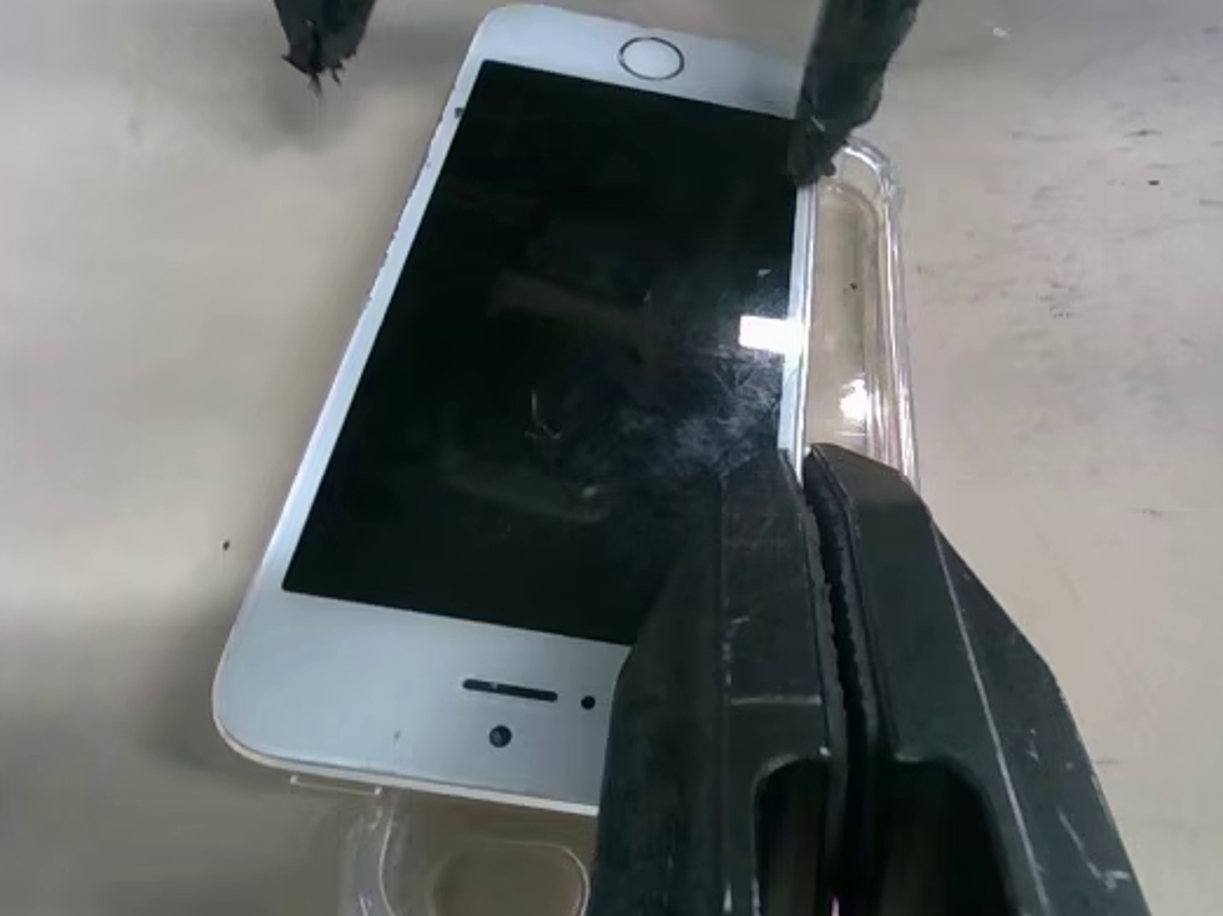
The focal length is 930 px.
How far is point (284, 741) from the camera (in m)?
0.090
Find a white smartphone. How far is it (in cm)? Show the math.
Pixel: (579, 343)
Endpoints: (352, 342), (695, 481)
Size in pixels = sqrt((695 - 352)^2 + (481 - 342)^2) = 370 px
True size: about 4.8 cm
Depth = focal length * true size / size in pixels = 930 * 4.8 / 370 = 12.1 cm
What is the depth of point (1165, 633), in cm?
11.8
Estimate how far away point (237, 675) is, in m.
0.093
